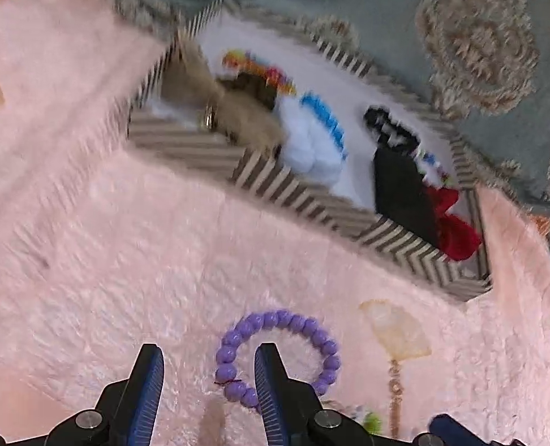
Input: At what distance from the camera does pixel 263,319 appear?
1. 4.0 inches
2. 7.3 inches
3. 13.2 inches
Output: 2. 7.3 inches
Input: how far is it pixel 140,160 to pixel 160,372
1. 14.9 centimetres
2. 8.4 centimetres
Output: 1. 14.9 centimetres
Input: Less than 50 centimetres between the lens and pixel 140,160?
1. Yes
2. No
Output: 1. Yes
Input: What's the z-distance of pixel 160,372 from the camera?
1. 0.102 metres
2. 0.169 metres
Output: 1. 0.102 metres
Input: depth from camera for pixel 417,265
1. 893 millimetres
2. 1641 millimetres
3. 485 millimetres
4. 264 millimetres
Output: 4. 264 millimetres
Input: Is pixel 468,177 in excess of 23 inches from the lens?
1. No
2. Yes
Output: 1. No
